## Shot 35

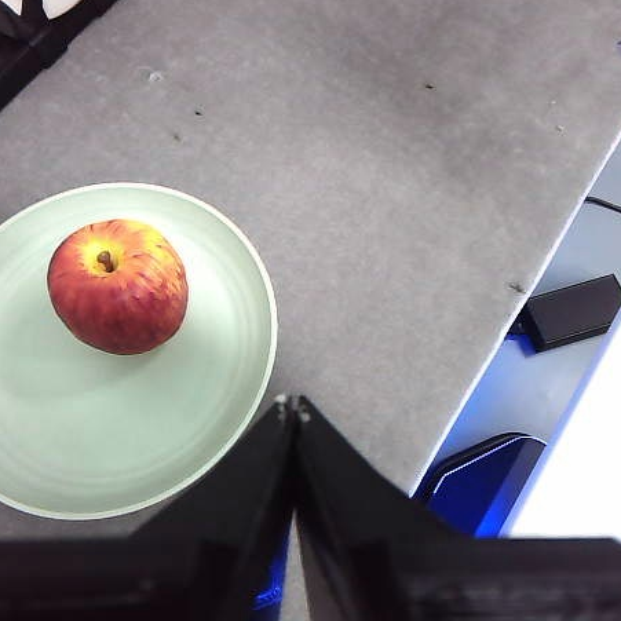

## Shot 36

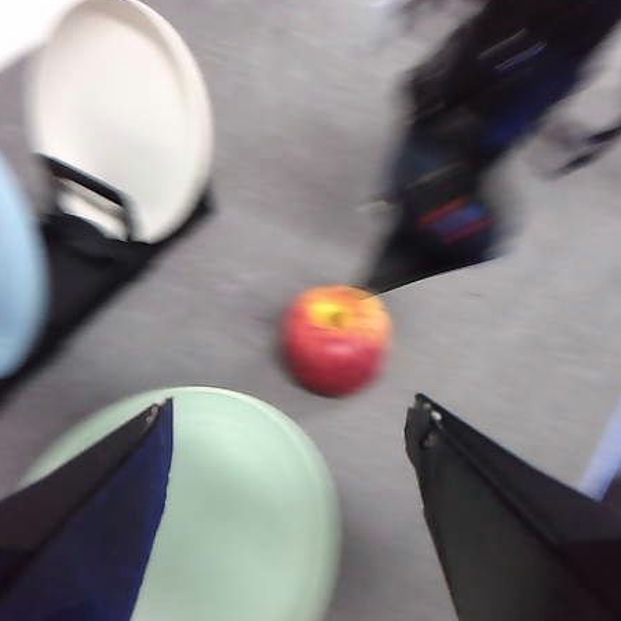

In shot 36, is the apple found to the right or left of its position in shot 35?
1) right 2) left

1

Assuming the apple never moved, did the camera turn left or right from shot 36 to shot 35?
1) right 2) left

1

